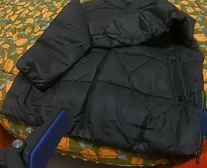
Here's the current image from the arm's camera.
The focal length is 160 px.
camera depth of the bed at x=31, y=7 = 712 mm
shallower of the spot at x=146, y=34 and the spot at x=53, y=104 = The spot at x=53, y=104
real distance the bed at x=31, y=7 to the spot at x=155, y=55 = 681 mm
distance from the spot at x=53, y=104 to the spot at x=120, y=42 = 245 mm
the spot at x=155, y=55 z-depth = 403 mm
